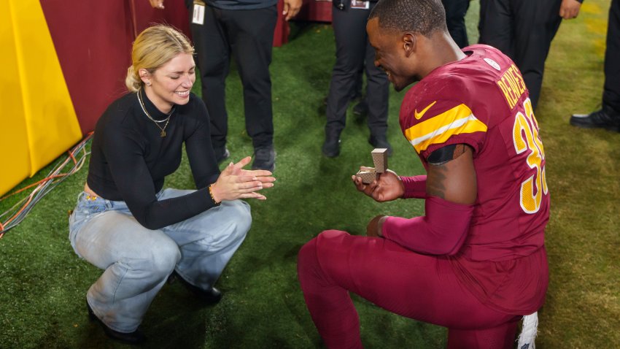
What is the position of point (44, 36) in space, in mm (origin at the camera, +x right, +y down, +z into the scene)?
(-1415, -734, 3234)

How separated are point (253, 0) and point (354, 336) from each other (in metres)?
1.90

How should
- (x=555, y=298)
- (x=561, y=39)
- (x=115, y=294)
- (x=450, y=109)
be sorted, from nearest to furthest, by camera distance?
(x=450, y=109)
(x=115, y=294)
(x=555, y=298)
(x=561, y=39)

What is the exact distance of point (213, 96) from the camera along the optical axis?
351cm

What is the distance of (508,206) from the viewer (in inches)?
70.8

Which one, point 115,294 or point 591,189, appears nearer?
point 115,294

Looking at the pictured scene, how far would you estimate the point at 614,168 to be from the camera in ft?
13.1

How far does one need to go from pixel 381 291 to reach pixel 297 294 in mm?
901

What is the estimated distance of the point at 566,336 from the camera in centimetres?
265

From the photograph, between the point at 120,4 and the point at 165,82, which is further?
the point at 120,4

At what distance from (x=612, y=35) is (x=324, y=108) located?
6.83 feet

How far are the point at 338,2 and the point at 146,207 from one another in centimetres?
176

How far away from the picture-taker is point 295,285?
2850 millimetres

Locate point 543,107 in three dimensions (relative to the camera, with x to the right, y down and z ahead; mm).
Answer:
(1819, -521, 4730)

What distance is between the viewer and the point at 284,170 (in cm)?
373

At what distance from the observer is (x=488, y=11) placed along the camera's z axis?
3898 millimetres

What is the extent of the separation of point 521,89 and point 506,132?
0.23 meters

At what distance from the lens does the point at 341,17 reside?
11.3 feet

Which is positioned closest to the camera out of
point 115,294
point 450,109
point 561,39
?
point 450,109

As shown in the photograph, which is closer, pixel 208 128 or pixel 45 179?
pixel 208 128

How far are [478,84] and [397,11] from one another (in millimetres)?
337

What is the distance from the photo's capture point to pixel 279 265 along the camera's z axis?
2.96 metres

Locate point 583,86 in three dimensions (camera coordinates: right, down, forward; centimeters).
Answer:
(230, -74, 511)
